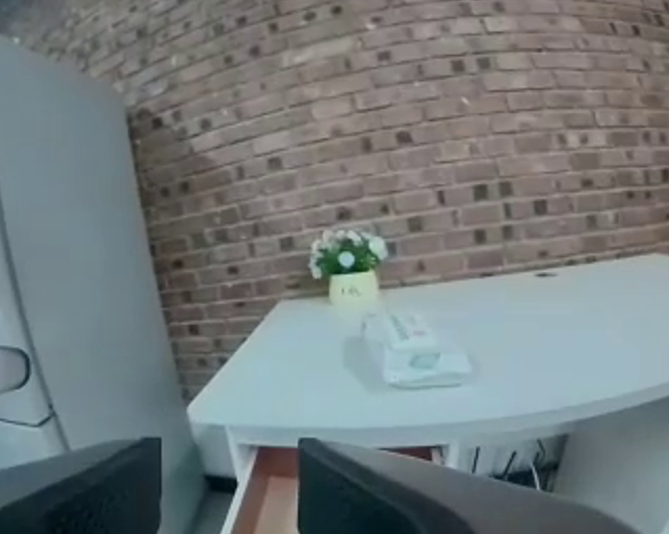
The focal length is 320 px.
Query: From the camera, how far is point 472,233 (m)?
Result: 0.897 meters
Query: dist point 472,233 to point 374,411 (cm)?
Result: 69.2 centimeters
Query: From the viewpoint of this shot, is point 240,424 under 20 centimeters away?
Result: No
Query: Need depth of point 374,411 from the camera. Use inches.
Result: 13.7 inches
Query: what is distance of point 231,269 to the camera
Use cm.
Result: 92.4 centimeters
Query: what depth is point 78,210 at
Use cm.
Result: 56.2 centimeters
